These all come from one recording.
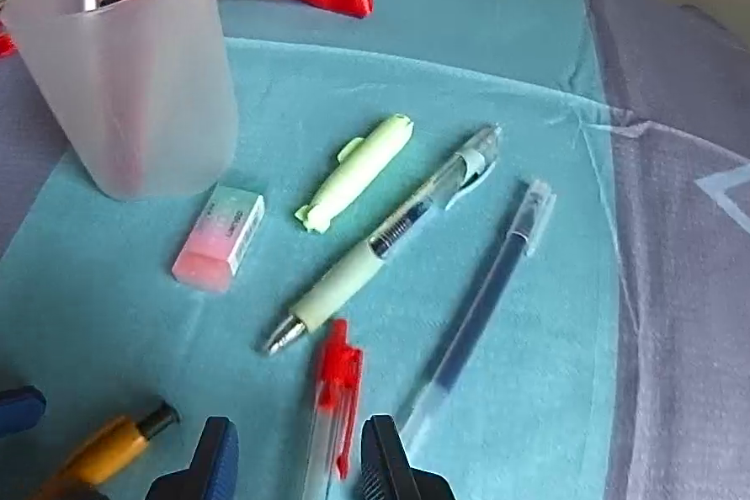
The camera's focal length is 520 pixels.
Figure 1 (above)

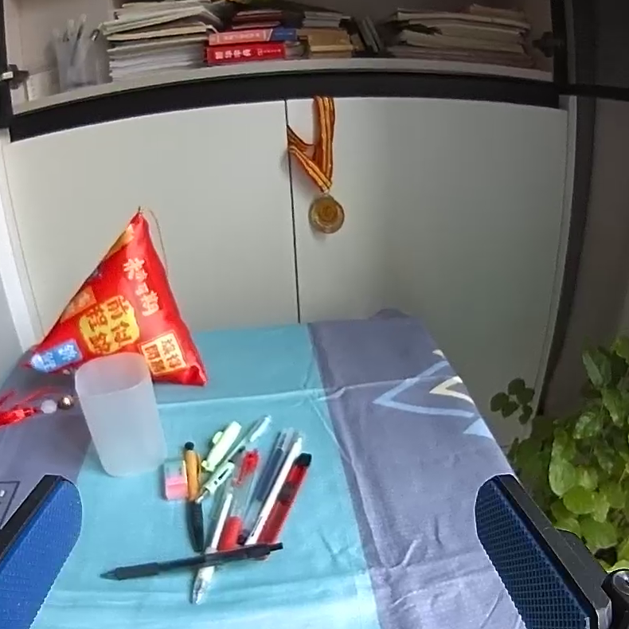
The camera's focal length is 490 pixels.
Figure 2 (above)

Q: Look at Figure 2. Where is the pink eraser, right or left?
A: Left.
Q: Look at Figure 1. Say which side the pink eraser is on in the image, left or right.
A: Left.
